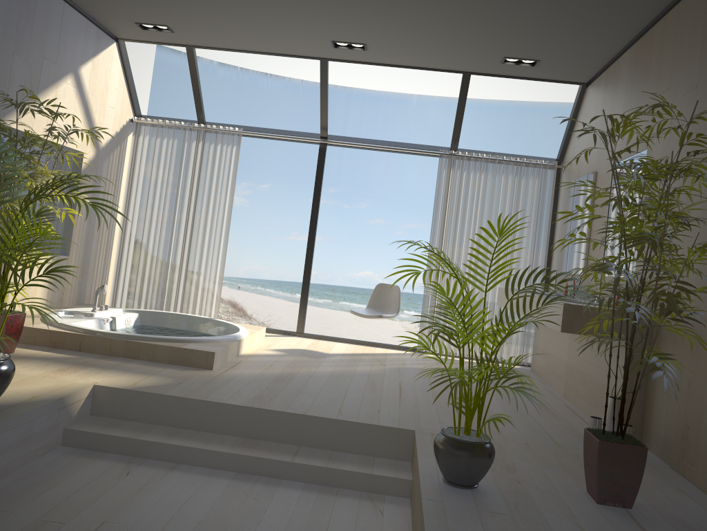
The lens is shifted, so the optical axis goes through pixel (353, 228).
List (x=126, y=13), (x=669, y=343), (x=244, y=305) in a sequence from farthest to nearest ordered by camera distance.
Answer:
(x=244, y=305), (x=126, y=13), (x=669, y=343)

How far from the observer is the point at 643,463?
2518mm

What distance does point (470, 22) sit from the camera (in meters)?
4.61

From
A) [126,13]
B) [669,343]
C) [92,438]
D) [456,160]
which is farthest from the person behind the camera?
[456,160]

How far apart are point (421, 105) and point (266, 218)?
206 inches

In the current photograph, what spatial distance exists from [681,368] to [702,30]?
1.89 m

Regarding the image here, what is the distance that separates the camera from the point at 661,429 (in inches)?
134

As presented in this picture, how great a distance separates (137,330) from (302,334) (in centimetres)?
170

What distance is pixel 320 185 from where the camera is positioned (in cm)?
648

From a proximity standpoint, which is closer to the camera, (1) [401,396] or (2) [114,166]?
(1) [401,396]

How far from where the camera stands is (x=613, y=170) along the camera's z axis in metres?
2.56

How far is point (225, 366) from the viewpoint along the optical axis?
4420 mm

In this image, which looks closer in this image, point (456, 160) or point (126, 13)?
point (126, 13)

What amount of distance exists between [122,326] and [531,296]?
4024 millimetres

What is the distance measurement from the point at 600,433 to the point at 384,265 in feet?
45.9

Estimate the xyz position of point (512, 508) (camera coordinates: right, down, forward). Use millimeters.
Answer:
(622, 1092, 2389)

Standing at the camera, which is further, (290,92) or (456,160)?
(290,92)

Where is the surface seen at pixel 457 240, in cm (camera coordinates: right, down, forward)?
(106, 12, 625)

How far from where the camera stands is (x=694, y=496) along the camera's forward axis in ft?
9.20

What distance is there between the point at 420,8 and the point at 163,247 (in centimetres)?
369

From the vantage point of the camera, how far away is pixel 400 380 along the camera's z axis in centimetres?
470

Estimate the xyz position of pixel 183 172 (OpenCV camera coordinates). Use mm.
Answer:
(-1802, -597, 6498)

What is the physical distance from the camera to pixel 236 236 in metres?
16.2
